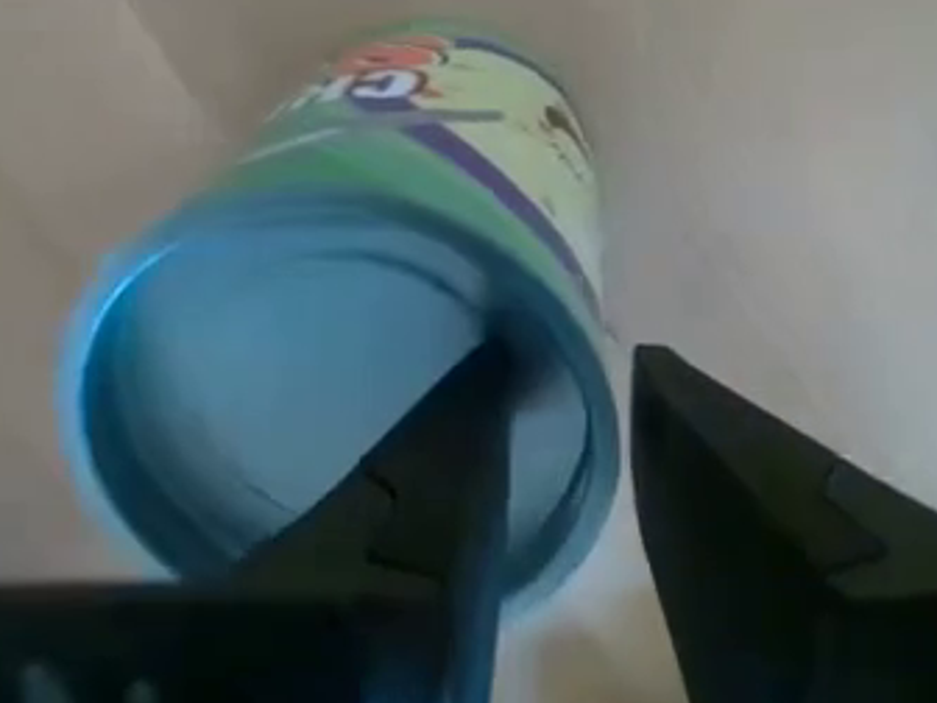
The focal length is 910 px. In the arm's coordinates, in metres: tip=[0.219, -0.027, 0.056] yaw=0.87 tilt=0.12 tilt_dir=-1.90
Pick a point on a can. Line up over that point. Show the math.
Can: at (344, 344)
Going straight down, the gripper lands at: (588, 394)
Offset right in the picture: about -0.028 m
Offset up in the picture: about 0.007 m
Picture right, in the arm's axes = (cos(yaw), sin(yaw)) = (cos(0.87), sin(0.87)) = (0.645, 0.764)
Picture up, in the arm's axes = (-sin(yaw), cos(yaw)) = (-0.764, 0.645)
Move = offset right * picture right + offset up * picture up = -0.028 * (0.645, 0.764) + 0.007 * (-0.764, 0.645) = (-0.023, -0.017) m
New position = tip + move = (0.219, -0.027) + (-0.023, -0.017) = (0.196, -0.044) m
Length of the move = sqrt((-0.023)^2 + (-0.017)^2) = 0.029 m
Lined up to begin with (within 0.02 m)? 0.029 >= 0.02, so no
